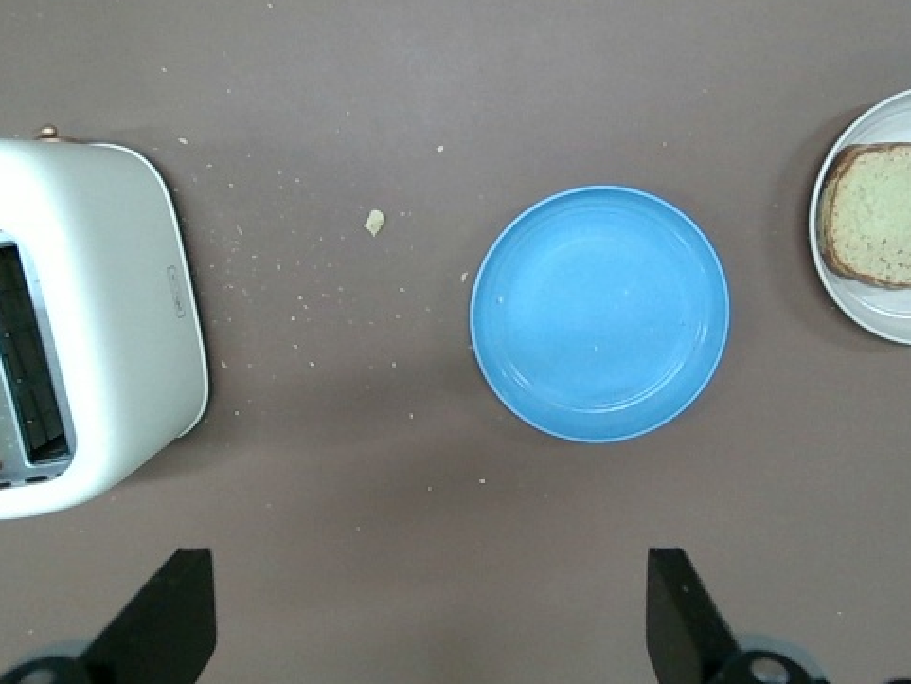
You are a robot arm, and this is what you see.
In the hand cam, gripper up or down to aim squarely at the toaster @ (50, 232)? up
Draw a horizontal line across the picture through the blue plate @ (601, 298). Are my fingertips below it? yes
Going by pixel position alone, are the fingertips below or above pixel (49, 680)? above
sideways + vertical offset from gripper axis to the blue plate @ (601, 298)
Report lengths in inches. right 4.1 in, then up 0.7 in
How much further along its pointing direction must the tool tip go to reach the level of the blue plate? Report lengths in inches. 16.4 in
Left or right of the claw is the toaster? left
